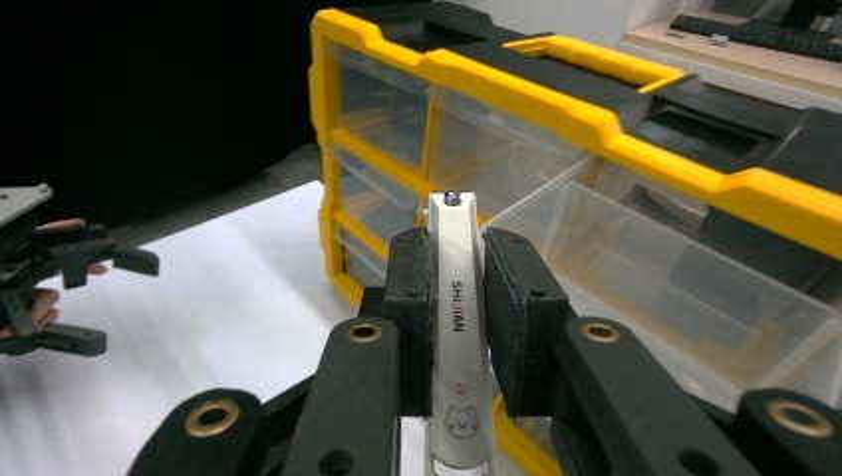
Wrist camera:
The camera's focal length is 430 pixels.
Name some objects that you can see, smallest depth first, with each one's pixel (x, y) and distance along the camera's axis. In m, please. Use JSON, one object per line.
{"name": "yellow black storage organizer", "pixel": [678, 209], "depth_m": 0.217}
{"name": "black keyboard", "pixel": [757, 32], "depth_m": 1.308}

